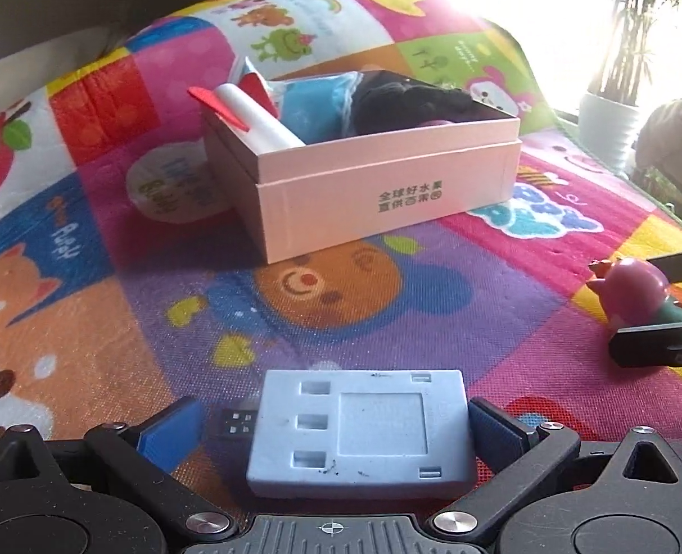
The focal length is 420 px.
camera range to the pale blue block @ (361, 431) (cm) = 12.9
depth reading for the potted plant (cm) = 126.5
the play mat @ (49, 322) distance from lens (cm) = 20.9
